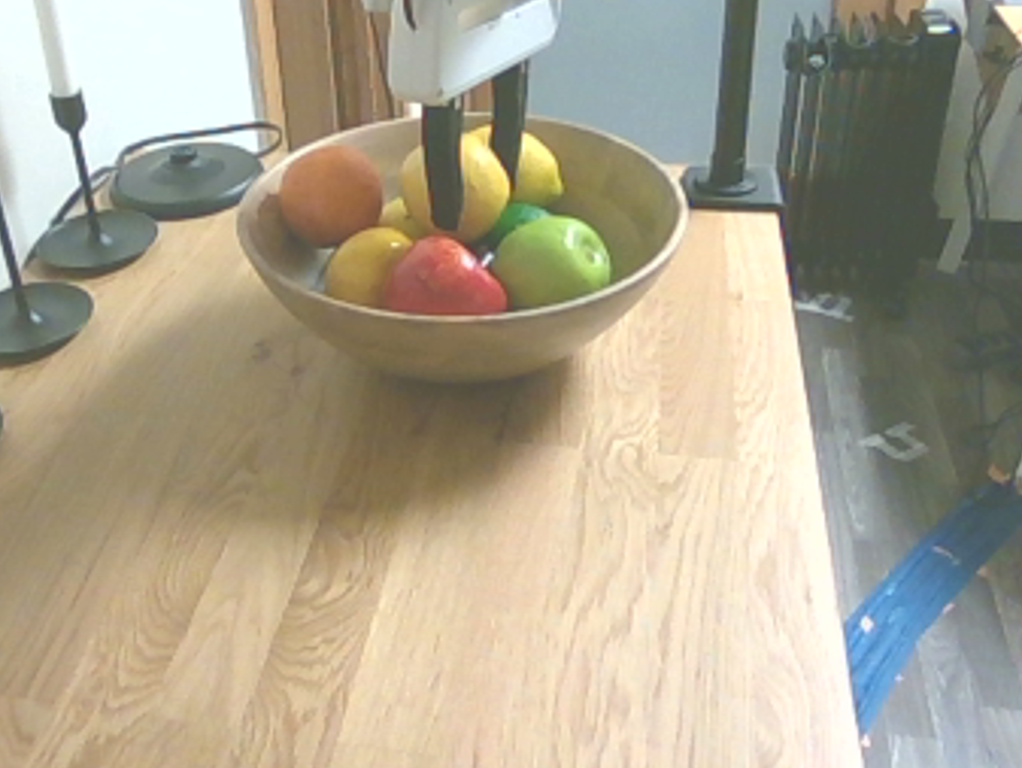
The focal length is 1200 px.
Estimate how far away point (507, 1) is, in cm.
80.7
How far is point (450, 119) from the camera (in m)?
0.78
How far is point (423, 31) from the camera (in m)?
0.72
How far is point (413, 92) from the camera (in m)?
0.74
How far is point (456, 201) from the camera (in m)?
0.81
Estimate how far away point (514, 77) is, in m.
0.86
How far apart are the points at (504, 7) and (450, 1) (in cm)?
8.9
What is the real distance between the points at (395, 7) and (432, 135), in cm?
9.7
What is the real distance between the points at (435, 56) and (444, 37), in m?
0.01
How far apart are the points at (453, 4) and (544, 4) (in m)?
0.15
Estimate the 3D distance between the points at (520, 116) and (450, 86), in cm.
13.9
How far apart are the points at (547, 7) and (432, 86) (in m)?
0.17
